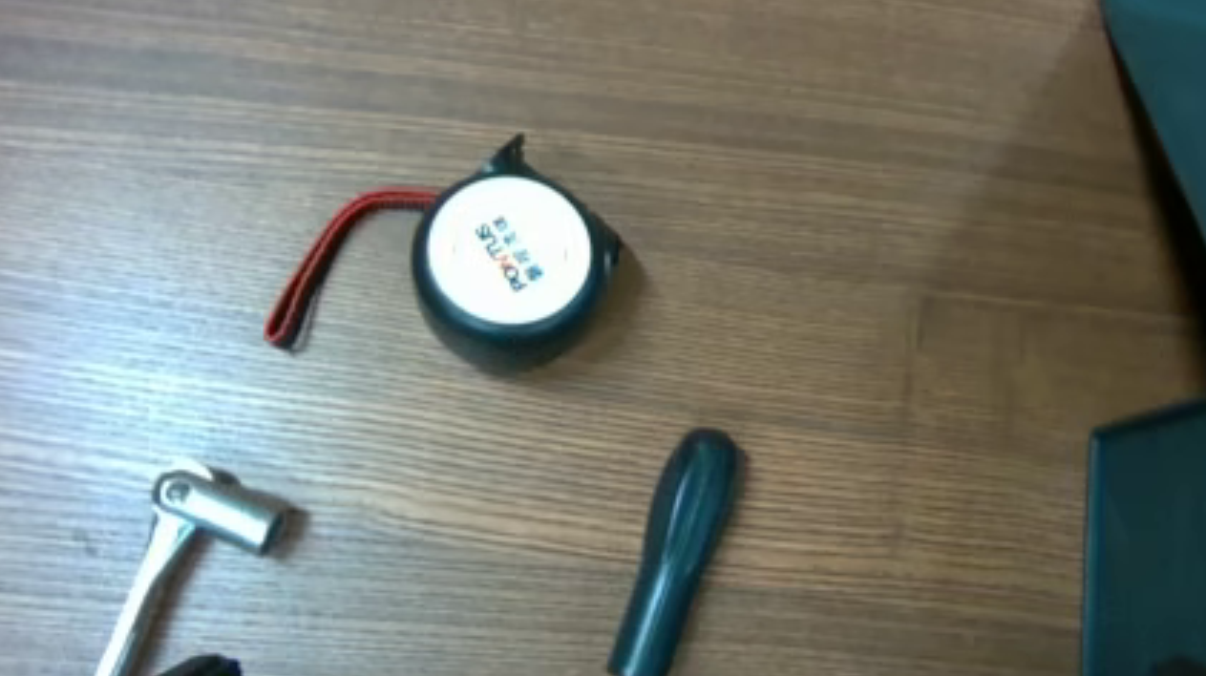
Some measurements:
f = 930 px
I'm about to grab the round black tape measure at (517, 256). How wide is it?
5.3 cm
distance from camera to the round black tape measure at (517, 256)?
25.6 cm
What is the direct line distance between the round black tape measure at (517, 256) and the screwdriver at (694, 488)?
8.2 cm
